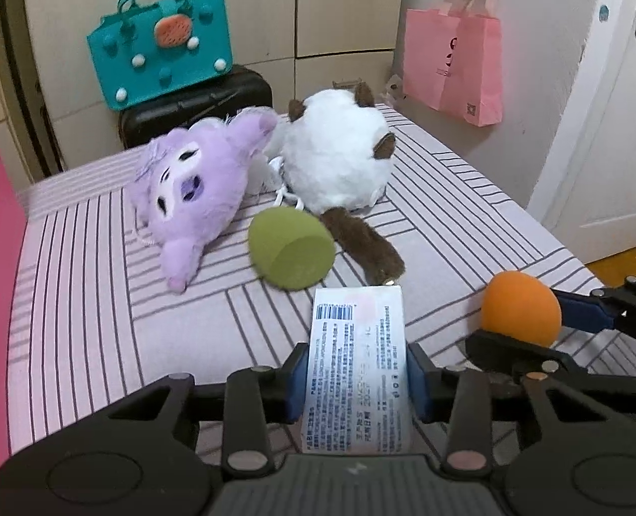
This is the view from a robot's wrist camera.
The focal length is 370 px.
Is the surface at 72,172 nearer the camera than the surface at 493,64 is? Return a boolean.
true
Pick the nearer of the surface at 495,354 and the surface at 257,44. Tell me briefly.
the surface at 495,354
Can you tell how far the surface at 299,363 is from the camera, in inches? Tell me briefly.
Somewhere near 5.1 in.
